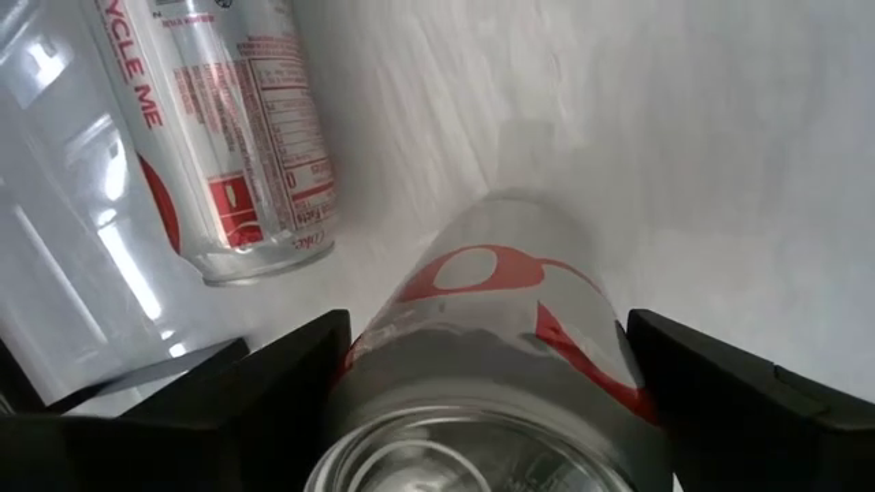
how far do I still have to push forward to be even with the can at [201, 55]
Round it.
4 centimeters.
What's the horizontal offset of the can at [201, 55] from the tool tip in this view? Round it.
Left 8 centimeters.
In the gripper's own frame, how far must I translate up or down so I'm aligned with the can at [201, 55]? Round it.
Up 7 centimeters.
